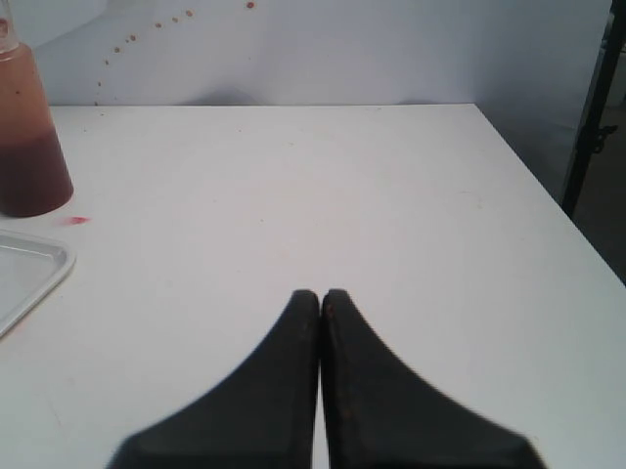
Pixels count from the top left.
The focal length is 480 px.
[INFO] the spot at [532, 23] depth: 678 mm
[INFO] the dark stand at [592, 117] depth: 761 mm
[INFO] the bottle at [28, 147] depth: 435 mm
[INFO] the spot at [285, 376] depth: 76 mm
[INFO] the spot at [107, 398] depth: 303 mm
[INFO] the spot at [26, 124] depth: 426 mm
